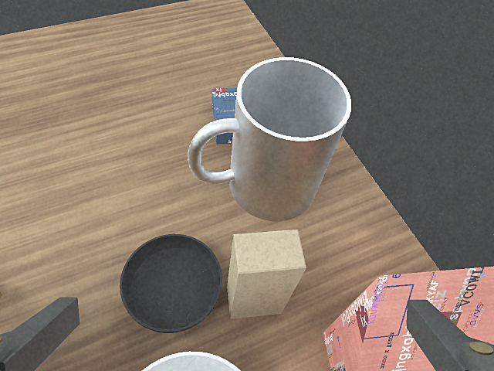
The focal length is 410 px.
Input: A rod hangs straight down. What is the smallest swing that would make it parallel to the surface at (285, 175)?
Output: 0°
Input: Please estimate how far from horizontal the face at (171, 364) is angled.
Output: 65°
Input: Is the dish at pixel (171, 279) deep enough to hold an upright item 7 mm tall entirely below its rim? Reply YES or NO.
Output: YES
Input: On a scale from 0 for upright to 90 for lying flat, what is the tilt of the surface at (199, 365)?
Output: 27°
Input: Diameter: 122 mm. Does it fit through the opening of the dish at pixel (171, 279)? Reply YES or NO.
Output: NO
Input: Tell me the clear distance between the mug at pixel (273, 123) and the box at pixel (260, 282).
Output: 55 mm
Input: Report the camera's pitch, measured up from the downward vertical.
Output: 33°
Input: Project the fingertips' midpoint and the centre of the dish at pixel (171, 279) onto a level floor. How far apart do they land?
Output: 79 mm
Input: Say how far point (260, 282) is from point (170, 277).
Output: 98 mm
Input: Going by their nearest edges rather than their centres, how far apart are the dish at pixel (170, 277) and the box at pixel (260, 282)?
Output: 4 mm
